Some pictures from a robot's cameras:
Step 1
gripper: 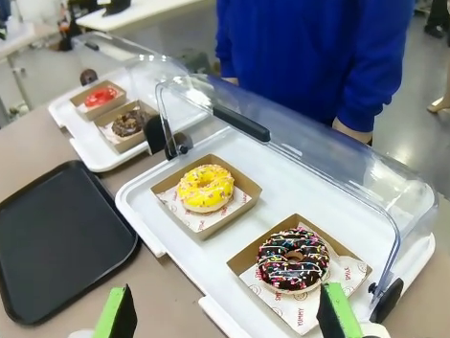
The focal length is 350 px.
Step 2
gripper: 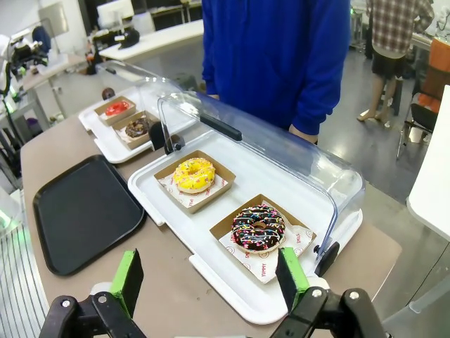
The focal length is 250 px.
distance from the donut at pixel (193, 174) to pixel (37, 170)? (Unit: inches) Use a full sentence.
The segment joining the donut at pixel (193, 174) and pixel (37, 170) has a length of 23 inches.
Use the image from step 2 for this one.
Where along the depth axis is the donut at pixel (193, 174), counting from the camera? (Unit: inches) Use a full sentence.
The camera is separated from the donut at pixel (193, 174) by 22 inches.
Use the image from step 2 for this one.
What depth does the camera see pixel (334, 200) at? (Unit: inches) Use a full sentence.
The camera is separated from pixel (334, 200) by 11 inches.
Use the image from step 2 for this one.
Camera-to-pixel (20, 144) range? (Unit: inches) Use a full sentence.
Pixel (20, 144) appears at a camera distance of 62 inches.
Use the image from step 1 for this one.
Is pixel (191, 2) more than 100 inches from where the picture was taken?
No
